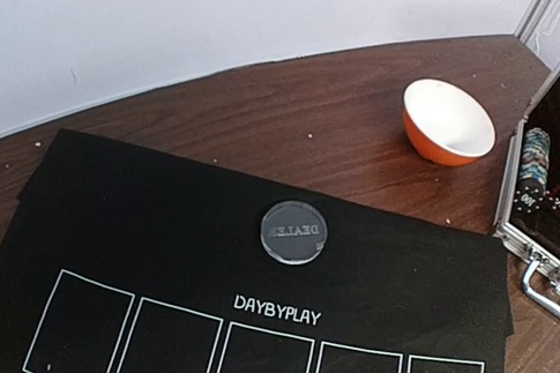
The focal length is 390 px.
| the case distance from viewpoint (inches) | 12.6 |
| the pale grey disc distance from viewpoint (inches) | 13.6 |
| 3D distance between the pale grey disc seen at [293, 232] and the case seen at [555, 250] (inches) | 11.5 |
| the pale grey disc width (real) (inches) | 2.4 |
